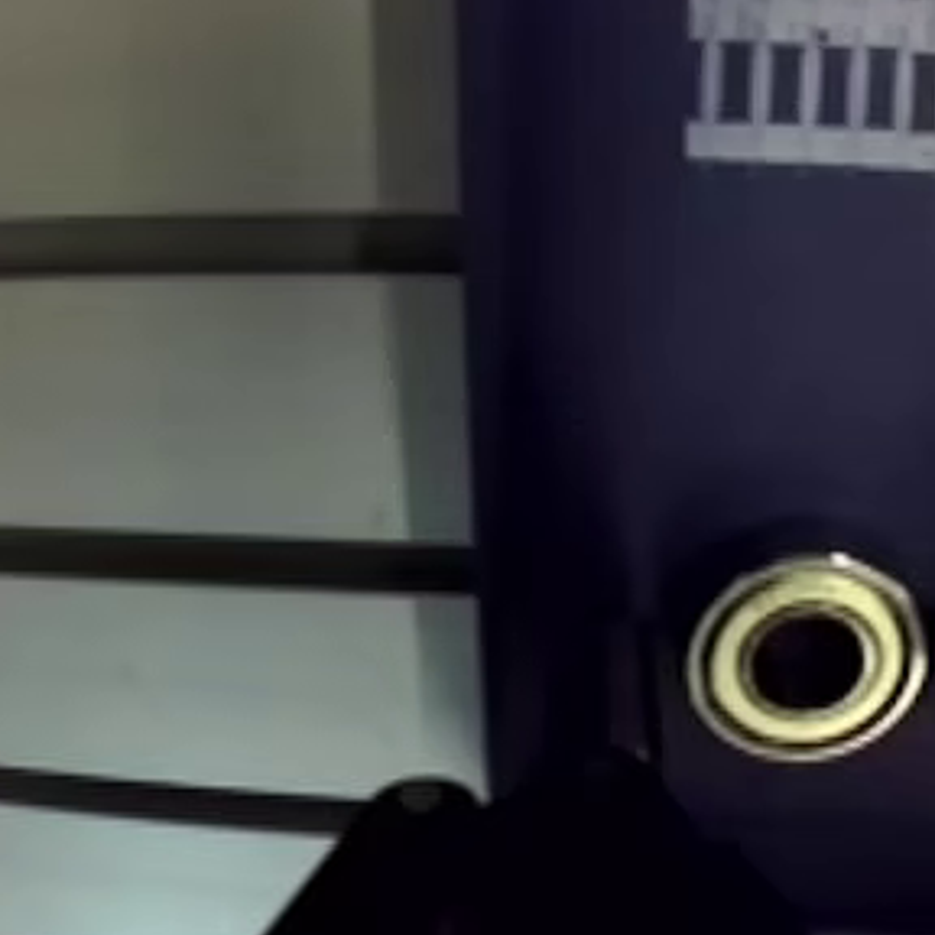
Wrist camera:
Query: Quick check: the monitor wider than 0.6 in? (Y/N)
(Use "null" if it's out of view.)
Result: null
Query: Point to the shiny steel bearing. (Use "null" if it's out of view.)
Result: <738, 663>
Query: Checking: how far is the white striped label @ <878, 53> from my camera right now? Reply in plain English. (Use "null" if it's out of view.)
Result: 5.6 in, roughly.
